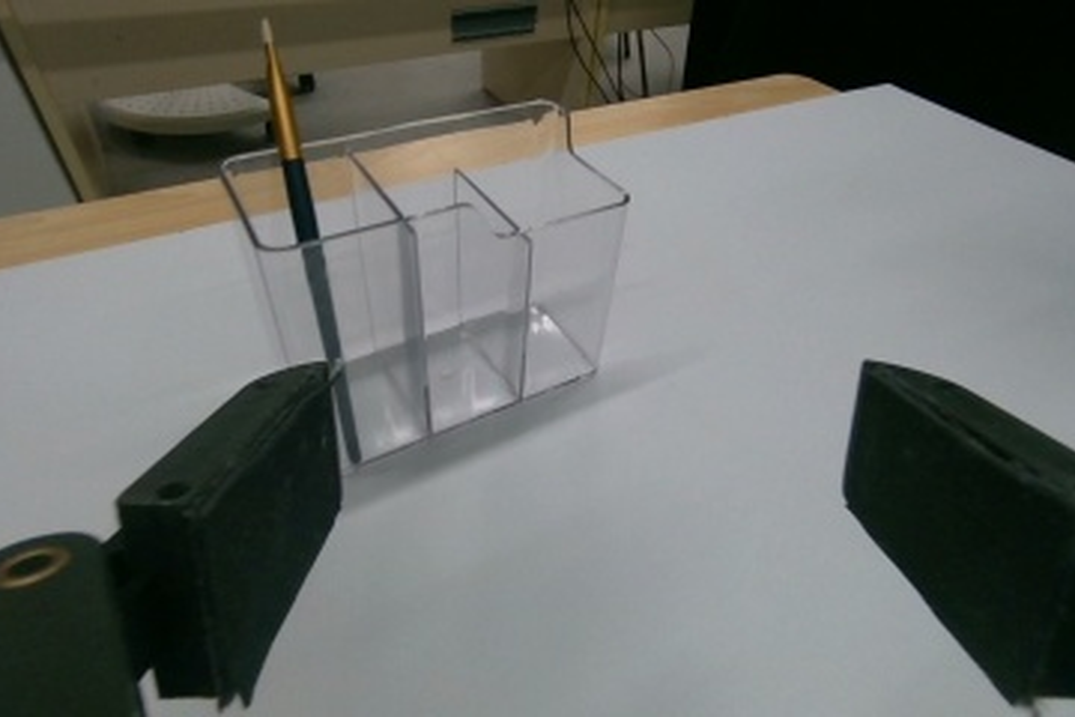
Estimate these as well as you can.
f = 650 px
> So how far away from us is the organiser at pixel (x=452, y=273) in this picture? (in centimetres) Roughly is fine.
about 21 centimetres
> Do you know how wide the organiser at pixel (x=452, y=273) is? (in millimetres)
about 126 millimetres
